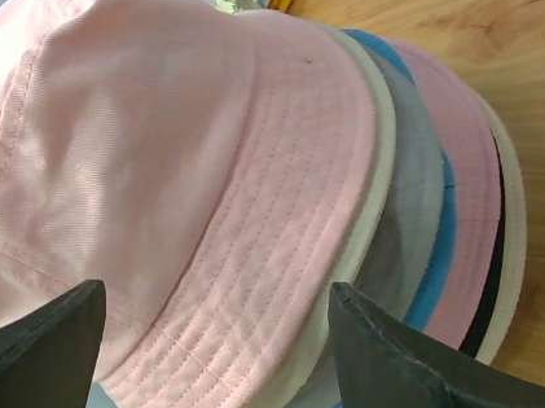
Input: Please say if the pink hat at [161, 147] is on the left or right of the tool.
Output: left
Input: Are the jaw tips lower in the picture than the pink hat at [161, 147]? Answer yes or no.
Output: yes
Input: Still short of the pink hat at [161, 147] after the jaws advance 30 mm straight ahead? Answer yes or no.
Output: yes
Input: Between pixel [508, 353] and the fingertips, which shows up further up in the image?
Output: the fingertips
